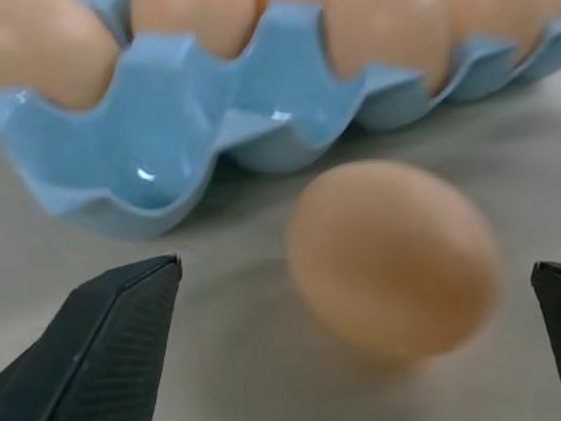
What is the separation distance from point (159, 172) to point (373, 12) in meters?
0.09

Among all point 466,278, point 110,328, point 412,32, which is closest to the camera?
point 110,328

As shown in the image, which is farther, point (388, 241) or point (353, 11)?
point (353, 11)

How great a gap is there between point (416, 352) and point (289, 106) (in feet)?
0.32

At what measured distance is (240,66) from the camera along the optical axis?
17.3 cm

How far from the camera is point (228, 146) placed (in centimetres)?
13.9

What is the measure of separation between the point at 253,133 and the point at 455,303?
2.72 inches

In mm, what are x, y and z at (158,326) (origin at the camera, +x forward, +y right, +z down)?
(90, -21, 20)

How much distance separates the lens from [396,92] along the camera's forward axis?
172 mm

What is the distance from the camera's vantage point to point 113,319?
0.234ft

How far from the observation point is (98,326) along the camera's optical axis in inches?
2.71

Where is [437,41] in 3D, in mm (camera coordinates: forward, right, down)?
(176, 53, -57)

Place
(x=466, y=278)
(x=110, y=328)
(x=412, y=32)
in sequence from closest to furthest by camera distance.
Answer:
(x=110, y=328) < (x=466, y=278) < (x=412, y=32)

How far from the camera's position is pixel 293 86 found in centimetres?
17.8

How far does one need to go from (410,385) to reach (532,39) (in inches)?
5.79

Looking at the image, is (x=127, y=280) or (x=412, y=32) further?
(x=412, y=32)

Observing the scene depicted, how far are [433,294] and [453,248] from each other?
11 mm

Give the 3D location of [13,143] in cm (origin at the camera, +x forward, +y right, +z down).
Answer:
(13.5, -6.6, -1.6)

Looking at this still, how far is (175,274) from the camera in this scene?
3.95 inches

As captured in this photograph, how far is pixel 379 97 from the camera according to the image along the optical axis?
0.17 m

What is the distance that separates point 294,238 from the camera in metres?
0.12

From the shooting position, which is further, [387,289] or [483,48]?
[483,48]
